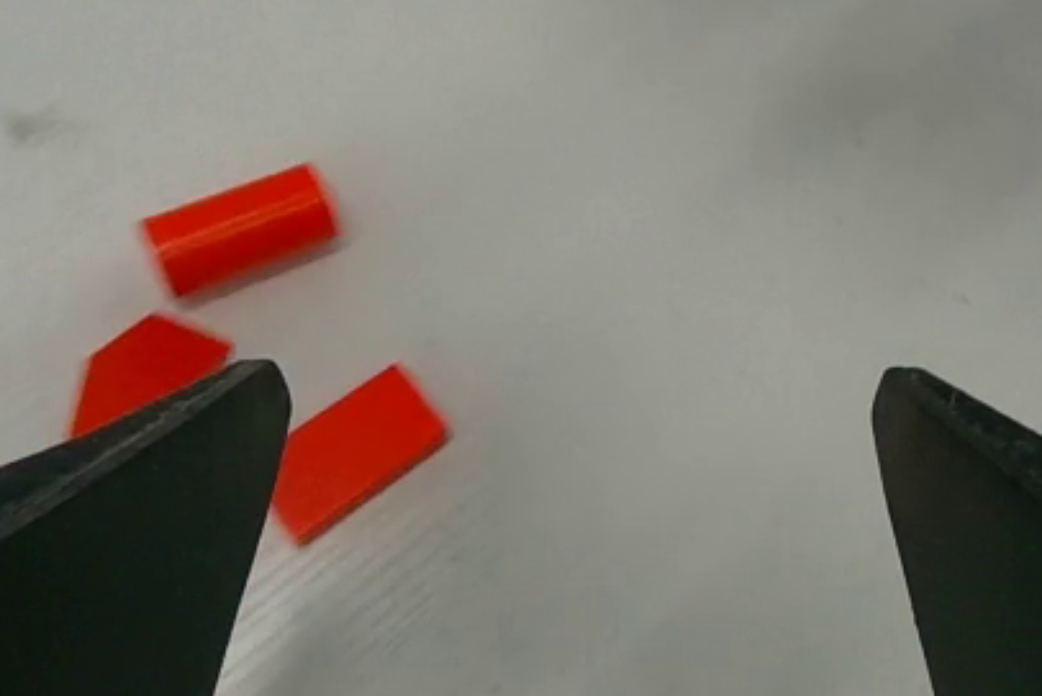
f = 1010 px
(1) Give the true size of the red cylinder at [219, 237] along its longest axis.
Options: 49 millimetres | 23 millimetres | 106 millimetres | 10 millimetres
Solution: 49 millimetres
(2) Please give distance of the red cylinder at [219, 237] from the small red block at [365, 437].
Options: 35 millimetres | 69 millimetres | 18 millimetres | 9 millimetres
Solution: 69 millimetres
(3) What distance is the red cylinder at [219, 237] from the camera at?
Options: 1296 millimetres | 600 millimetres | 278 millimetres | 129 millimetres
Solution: 278 millimetres
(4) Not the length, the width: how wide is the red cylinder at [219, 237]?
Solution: 24 millimetres
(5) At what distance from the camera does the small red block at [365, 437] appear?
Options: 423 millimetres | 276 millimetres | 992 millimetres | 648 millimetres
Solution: 276 millimetres
